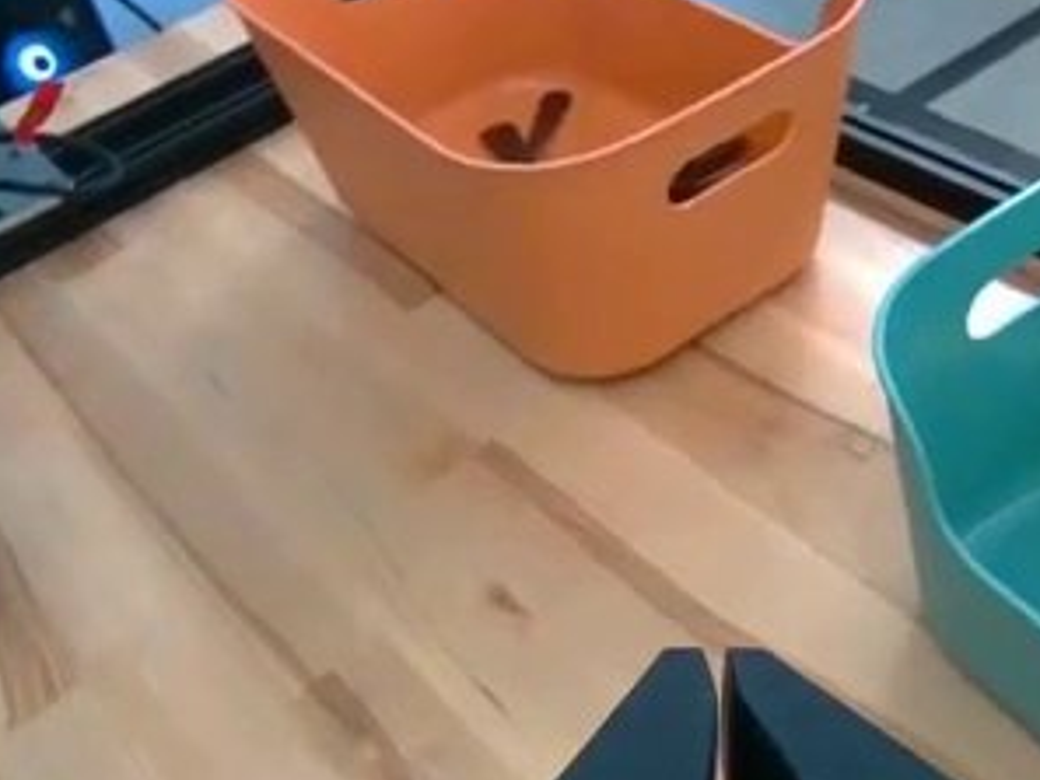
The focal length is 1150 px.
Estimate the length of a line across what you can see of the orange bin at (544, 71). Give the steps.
Real size: about 25.0 cm
Opposite edges: (258, 48), (821, 205)
Size in the image = sqrt((821 - 258)^2 + (205 - 48)^2) = 584 px
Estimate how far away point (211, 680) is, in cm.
40.9
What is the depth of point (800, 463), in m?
0.437
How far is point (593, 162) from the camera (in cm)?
38.0
